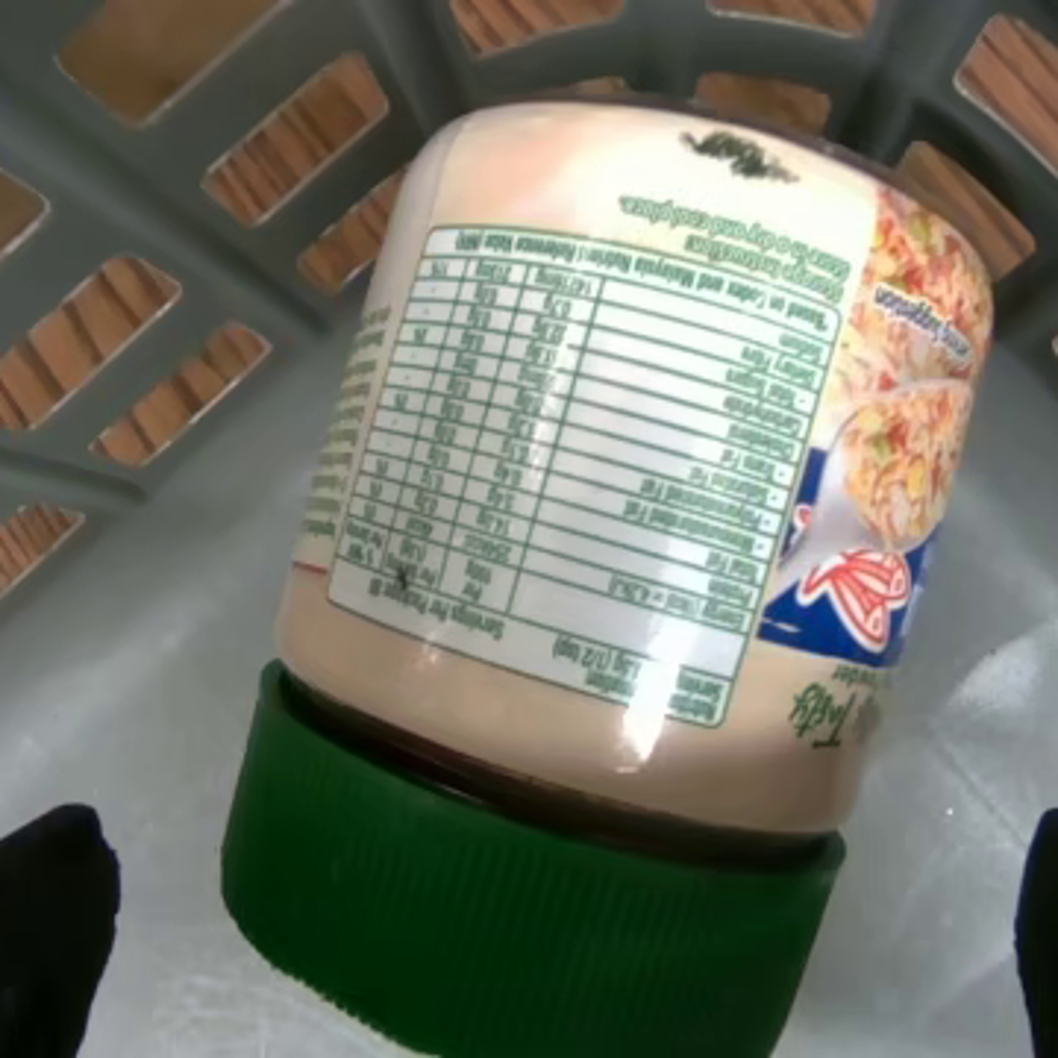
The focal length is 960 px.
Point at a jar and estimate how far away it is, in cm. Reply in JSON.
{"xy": [656, 407], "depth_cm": 7.9}
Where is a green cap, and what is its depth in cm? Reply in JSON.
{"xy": [506, 938], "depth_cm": 7.8}
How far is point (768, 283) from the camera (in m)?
0.080
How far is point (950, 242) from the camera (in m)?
0.087
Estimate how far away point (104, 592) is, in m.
0.149
